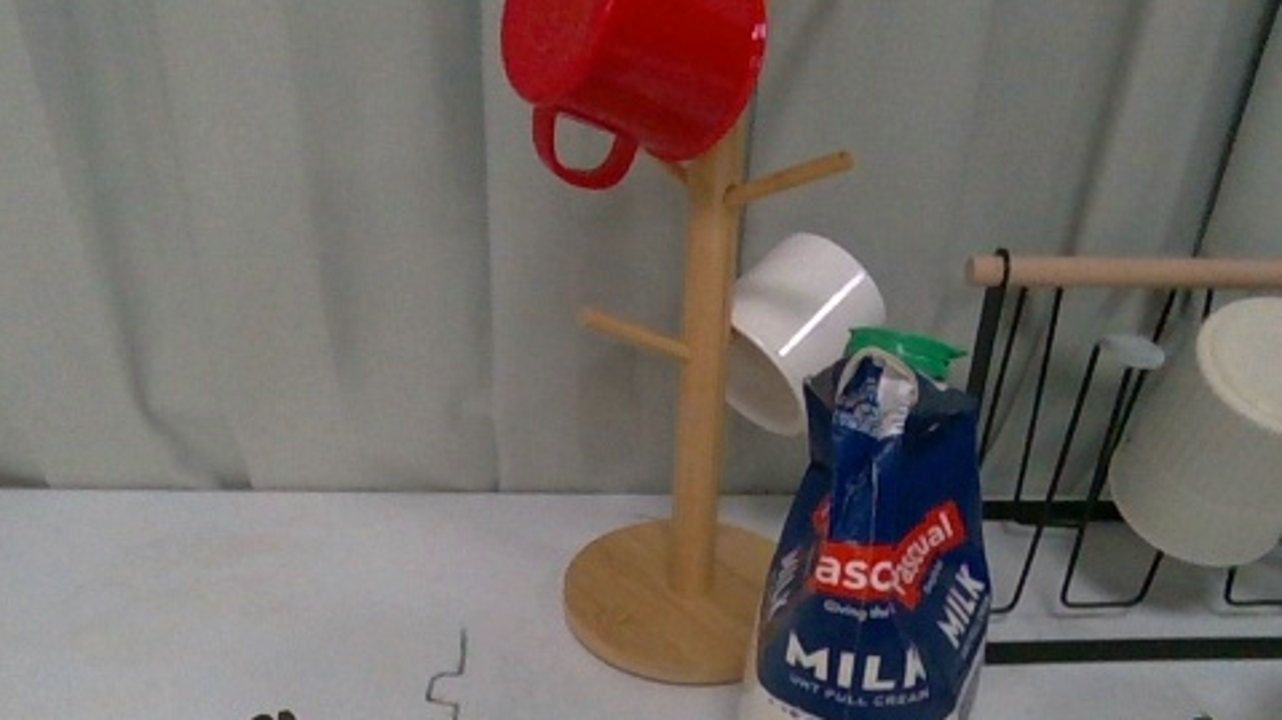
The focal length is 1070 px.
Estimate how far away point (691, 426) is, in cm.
47.4
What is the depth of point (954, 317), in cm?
55.5
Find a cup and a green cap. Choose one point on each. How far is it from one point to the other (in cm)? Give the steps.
Cup: at (632, 36), depth ≈ 34.9 cm
Green cap: at (930, 357), depth ≈ 30.1 cm
Difference across the image ≈ 13.9 cm
Depth difference = 34.9 − 30.1 = 4.8 cm
Straight-line distance = √(difference across the image² + depth difference²) = √(13.9² + 4.8²) = 14.7 cm
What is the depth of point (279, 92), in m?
0.473
